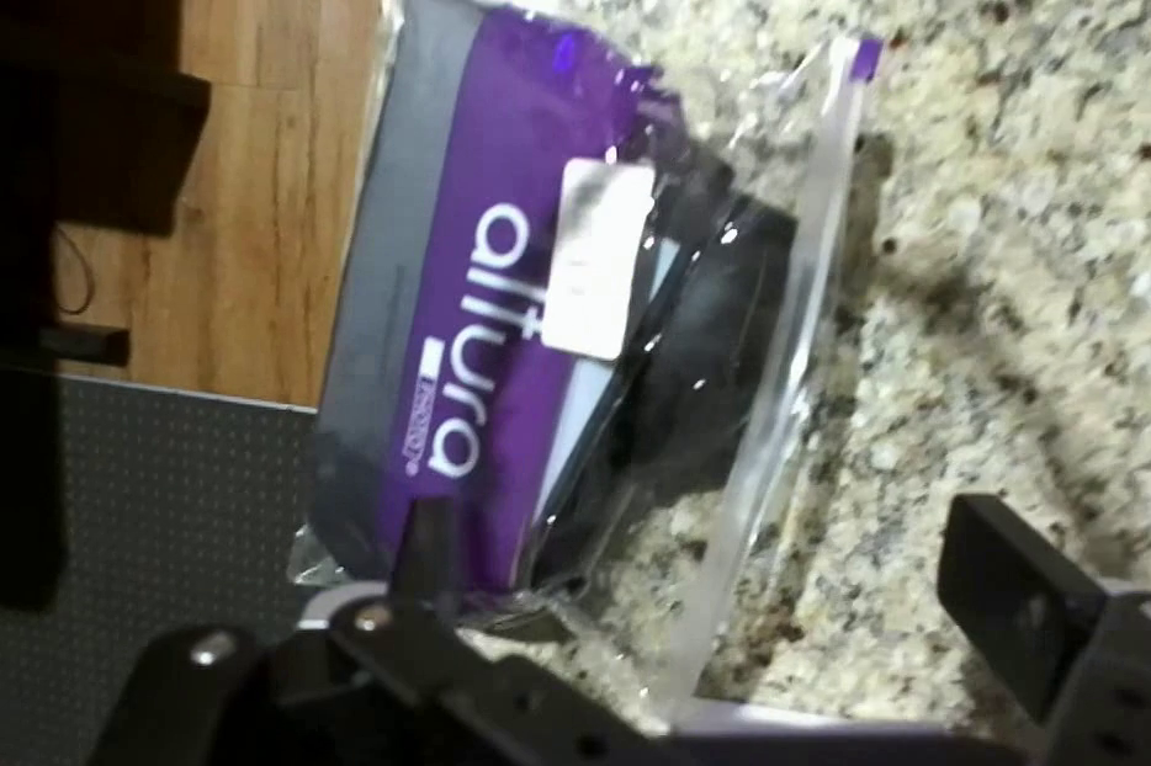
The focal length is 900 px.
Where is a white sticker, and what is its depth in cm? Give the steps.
Pixel: (606, 189)
Endpoints: (584, 354), (611, 162)
Span in pixels = √((611 - 584)² + (354 - 162)²) = 194 px
Actual span ≈ 5.1 cm
Depth = focal length × actual span / span in pixels = 900 × 5.1 / 194 = 23.7 cm
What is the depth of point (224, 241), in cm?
123.3
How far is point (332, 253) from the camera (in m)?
1.21
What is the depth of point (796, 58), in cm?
28.1
